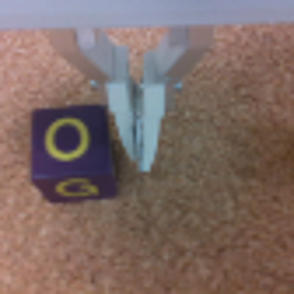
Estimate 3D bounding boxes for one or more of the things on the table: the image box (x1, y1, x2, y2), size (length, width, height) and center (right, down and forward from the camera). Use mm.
- purple letter cube: [32, 105, 116, 203]; [36, 35, 34]; [-33, 5, 179] mm

